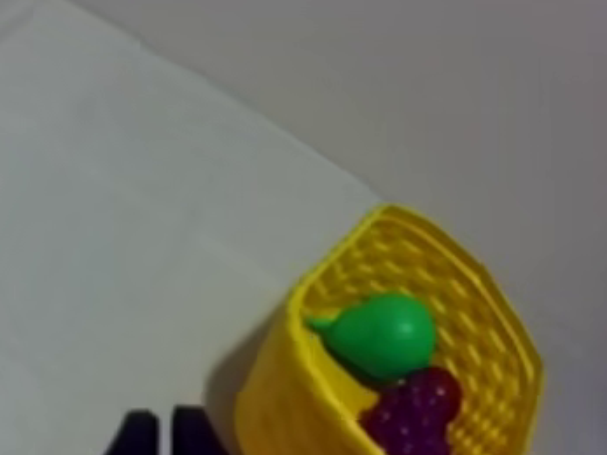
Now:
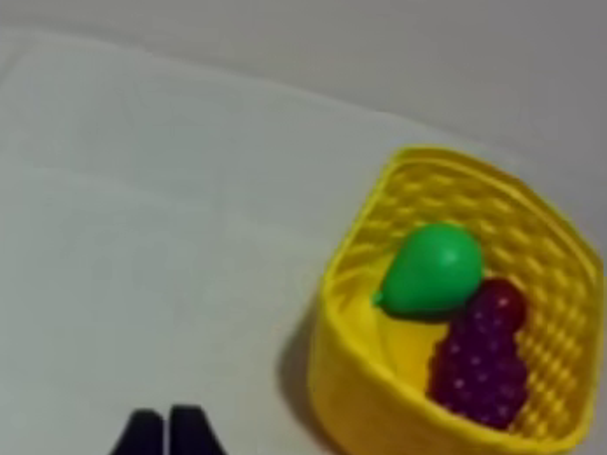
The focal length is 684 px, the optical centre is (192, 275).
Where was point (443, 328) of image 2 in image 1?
[374, 395]
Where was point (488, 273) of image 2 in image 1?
[433, 358]
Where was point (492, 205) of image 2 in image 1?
[450, 285]
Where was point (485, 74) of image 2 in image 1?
[465, 169]
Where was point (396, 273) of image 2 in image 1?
[344, 325]
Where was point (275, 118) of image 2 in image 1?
[257, 149]
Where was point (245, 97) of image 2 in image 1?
[234, 121]
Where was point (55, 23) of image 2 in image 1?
out of view
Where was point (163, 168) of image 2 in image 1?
[141, 161]
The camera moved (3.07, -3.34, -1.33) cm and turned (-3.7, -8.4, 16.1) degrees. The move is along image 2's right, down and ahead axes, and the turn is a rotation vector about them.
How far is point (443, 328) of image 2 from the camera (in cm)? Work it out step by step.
In image 1: (374, 395)
Lens distortion: too large to triangulate
Depth by eye ≈ 47.4 cm
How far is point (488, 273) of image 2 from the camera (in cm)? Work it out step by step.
In image 1: (433, 358)
Lens distortion: too large to triangulate
Depth by eye ≈ 48.0 cm
